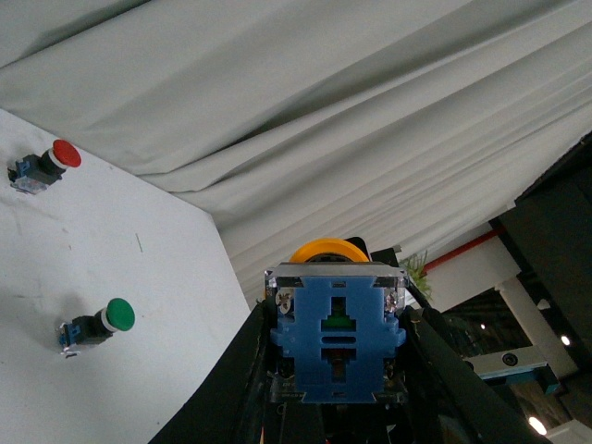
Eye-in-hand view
Input: Estimate how far from the lens the red-capped button located at 42,166 is.
[A] 43.8 centimeters
[B] 337.6 centimeters
[C] 86.5 centimeters
[D] 170.9 centimeters
Output: A
Input: Seen from the camera, which is farther off, point 272,112 or point 342,193?
[A] point 272,112
[B] point 342,193
Output: B
Input: So how far is the red-capped button located at 42,166 from point 427,39?
[A] 239.6 centimeters
[B] 124.6 centimeters
[C] 64.8 centimeters
Output: C
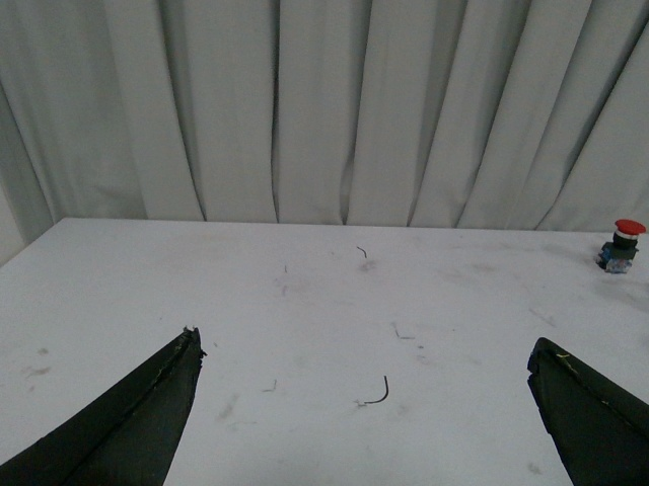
Input: Estimate how far from the lens the red button located at 621,244 is.
[A] 59.0 centimeters
[B] 31.2 centimeters
Output: A
Input: Seen from the camera, which is farther off, point 218,159 or point 575,392?
[A] point 218,159
[B] point 575,392
Output: A
Input: So how far is the red button located at 621,244 from point 217,100?
[A] 14.1 centimeters
[B] 62.0 centimeters
[C] 23.1 centimeters
[D] 37.8 centimeters
Output: B
